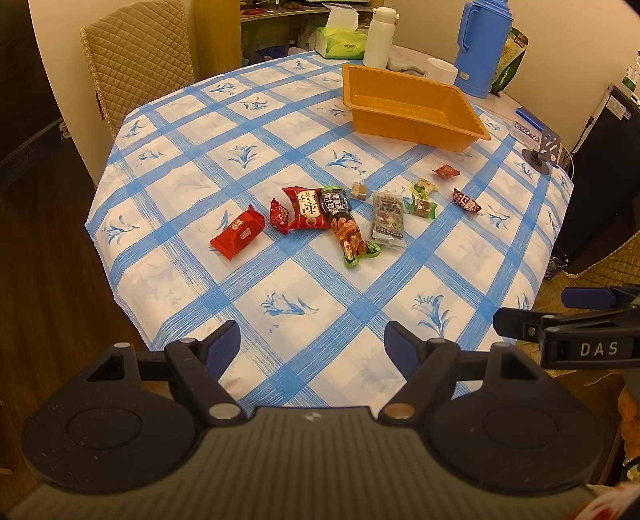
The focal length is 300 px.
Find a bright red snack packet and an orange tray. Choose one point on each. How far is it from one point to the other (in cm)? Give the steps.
Bright red snack packet: pixel (247, 226), depth ≈ 33.5 cm
Orange tray: pixel (405, 120), depth ≈ 45.1 cm
Offset in the image plane ≈ 30.1 cm
Depth offset = 45.1 − 33.5 = 11.6 cm
Straight-line distance = √(offset in the image plane² + depth offset²) = √(30.1² + 11.6²) = 32.3 cm
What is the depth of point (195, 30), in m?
1.060
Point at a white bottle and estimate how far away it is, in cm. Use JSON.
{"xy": [383, 24], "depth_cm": 58.8}
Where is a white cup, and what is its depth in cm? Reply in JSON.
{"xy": [441, 71], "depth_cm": 58.7}
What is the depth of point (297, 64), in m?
0.678
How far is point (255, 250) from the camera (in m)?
0.350
